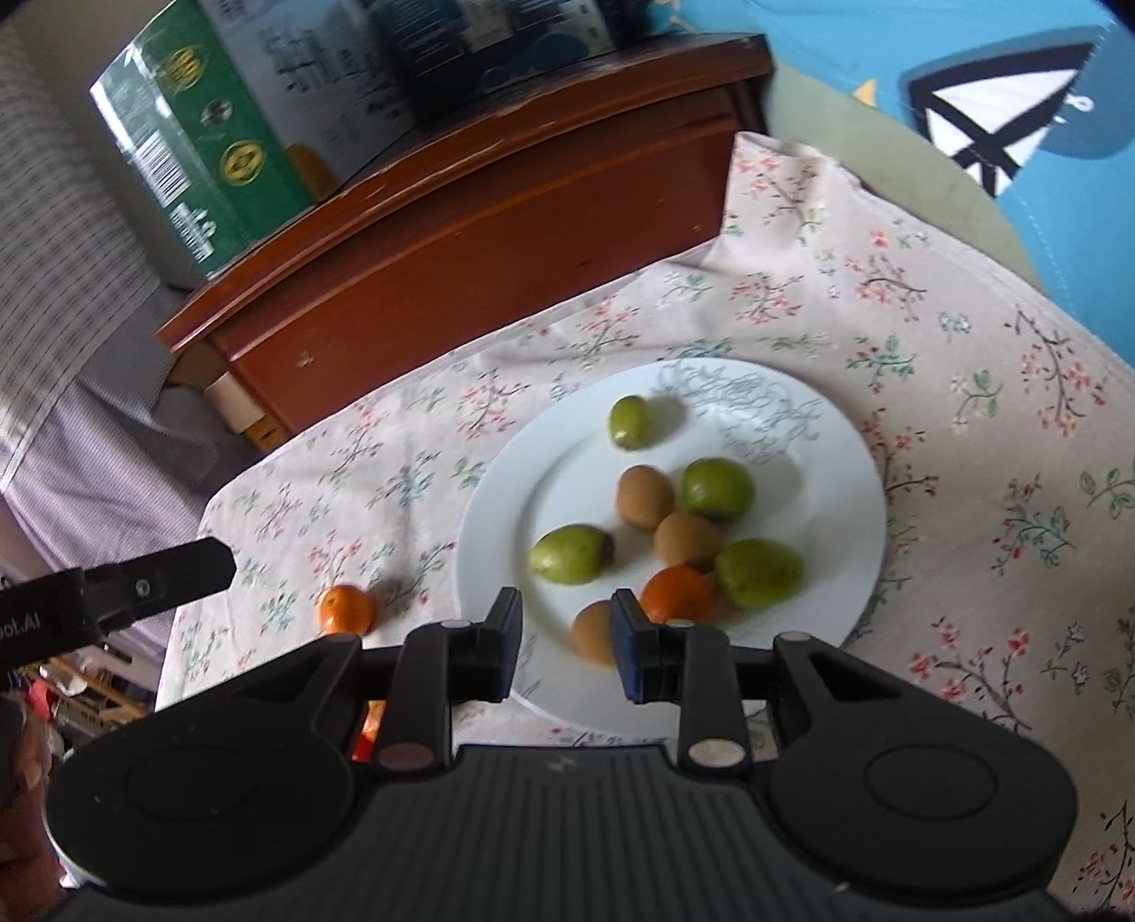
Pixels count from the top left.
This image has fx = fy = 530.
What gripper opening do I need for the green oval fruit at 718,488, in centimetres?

3.2

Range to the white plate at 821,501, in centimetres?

21.3

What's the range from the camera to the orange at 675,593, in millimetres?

190

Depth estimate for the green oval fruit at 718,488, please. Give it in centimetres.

21.4

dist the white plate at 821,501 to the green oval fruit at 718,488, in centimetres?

4.9

